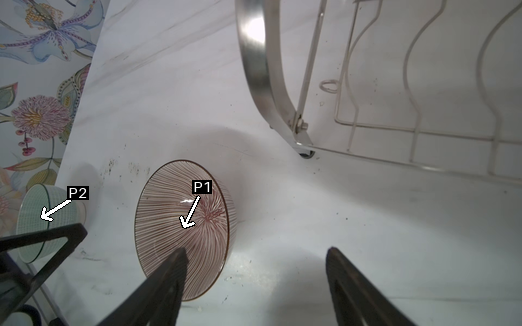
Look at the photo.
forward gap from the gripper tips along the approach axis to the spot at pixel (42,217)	14.2cm.
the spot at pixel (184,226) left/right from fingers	8.1cm to the left.
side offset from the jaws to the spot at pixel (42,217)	30.8cm to the left.
